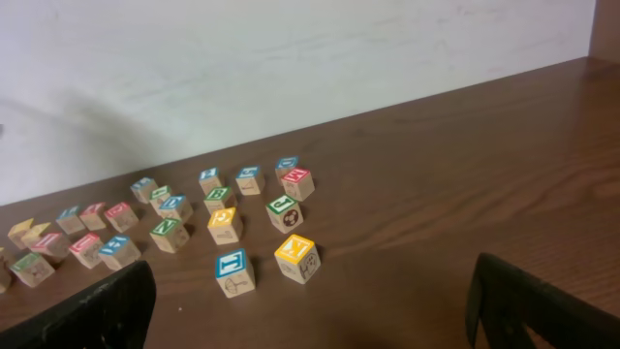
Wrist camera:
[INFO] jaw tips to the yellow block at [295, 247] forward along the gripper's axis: 17 centimeters
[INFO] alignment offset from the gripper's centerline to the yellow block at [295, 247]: left 1 centimeter, down 12 centimeters
